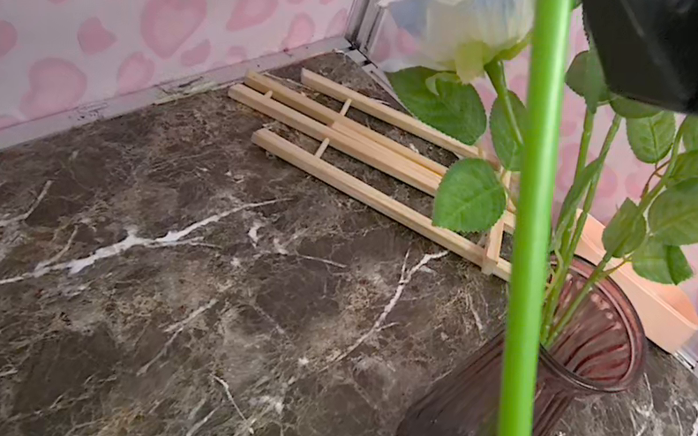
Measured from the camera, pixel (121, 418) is 46.5 cm away.
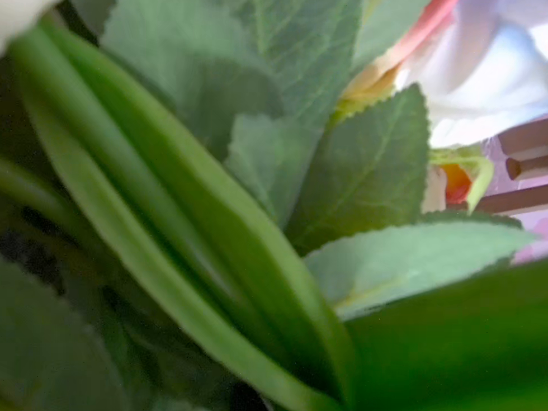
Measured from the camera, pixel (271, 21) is 6.4 cm away.
